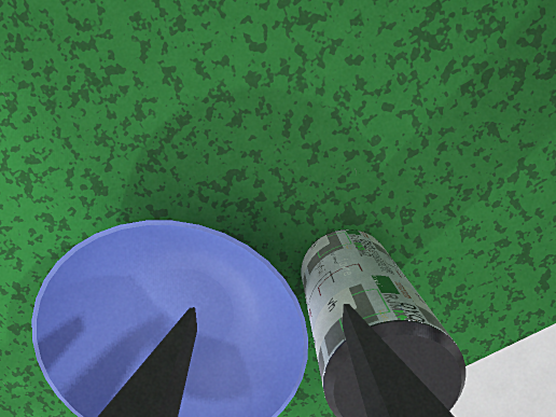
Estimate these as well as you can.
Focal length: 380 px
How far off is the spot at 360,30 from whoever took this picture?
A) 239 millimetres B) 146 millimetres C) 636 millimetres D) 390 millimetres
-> A
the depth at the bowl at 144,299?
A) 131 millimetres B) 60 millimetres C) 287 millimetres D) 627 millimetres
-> C
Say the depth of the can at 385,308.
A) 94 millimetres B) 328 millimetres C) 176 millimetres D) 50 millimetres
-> C
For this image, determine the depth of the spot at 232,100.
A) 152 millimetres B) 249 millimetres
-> B
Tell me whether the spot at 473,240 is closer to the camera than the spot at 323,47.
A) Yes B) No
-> B
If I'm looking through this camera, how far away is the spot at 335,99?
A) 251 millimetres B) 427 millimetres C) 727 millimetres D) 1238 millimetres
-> A
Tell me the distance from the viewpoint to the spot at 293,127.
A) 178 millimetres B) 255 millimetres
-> B
